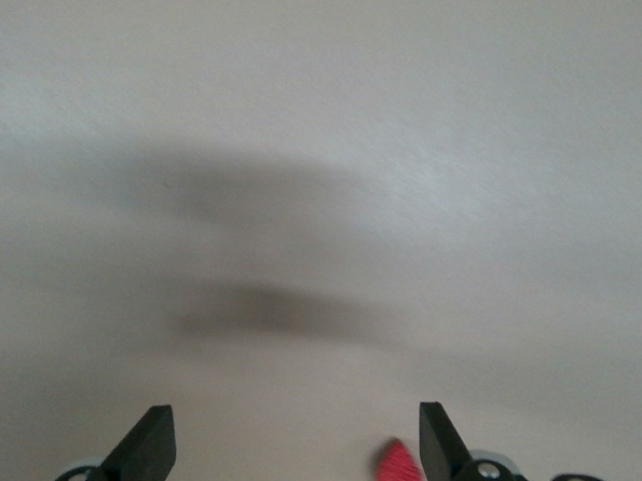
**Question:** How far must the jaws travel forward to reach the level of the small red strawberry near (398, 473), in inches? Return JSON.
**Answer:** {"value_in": 3.8}

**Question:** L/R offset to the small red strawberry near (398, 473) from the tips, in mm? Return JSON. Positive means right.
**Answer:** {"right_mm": 60}

